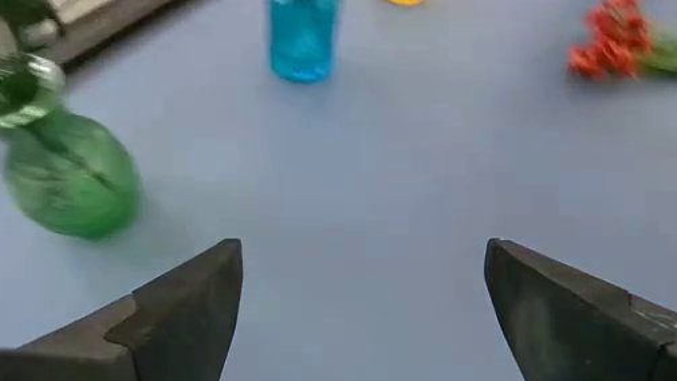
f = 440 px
In this image, the depth of pixel (x=361, y=78) is roughly forty-two centimetres.
Pixel (x=629, y=42) appears at a camera distance of forty-five centimetres.
From the camera's viewpoint, the farther of pixel (x=240, y=51) and pixel (x=506, y=230) is pixel (x=240, y=51).
